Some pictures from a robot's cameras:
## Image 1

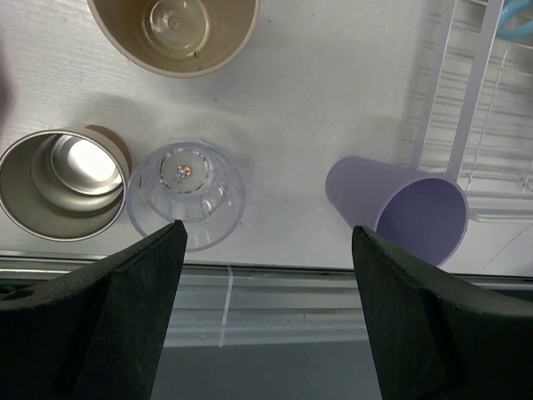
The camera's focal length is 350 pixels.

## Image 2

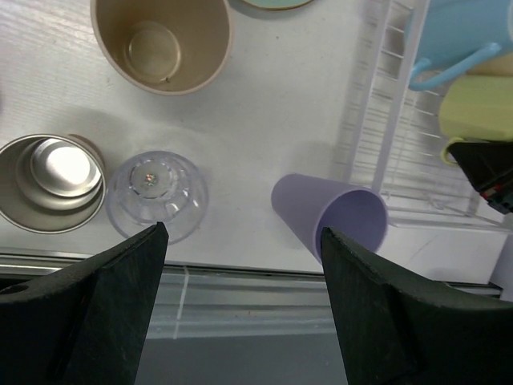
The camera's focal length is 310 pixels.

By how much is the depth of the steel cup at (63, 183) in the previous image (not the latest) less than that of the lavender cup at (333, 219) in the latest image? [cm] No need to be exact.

7 cm.

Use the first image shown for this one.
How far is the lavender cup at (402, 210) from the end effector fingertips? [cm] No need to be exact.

22 cm.

